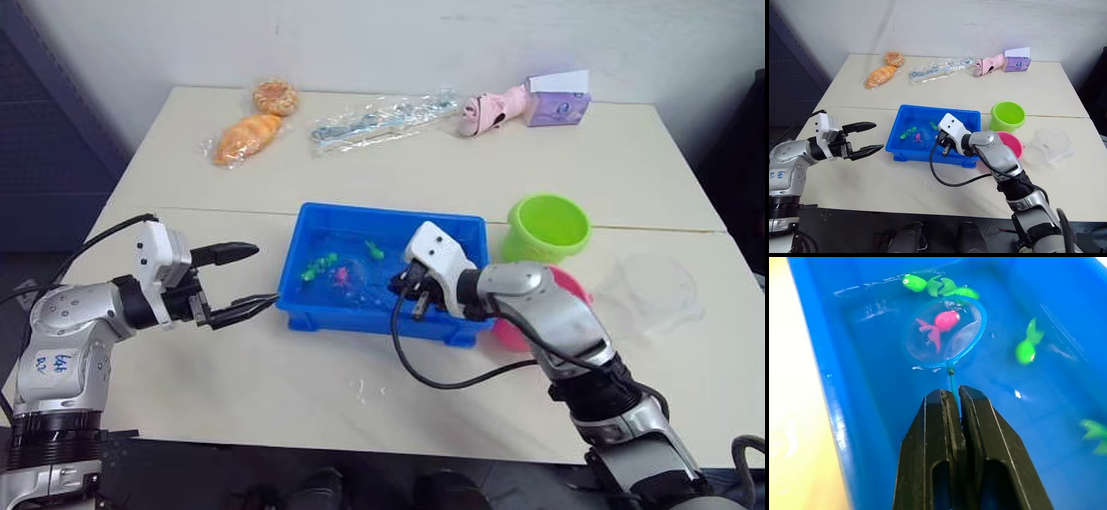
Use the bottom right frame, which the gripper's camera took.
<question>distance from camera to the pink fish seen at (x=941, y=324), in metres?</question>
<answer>0.167</answer>
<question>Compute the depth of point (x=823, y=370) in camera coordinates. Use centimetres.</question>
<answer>9.8</answer>
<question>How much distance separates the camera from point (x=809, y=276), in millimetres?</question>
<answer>130</answer>
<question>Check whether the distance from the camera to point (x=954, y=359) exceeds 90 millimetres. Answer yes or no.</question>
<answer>yes</answer>
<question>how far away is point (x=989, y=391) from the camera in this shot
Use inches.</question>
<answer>6.4</answer>
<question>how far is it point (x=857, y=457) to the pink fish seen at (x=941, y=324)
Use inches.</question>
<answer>4.7</answer>
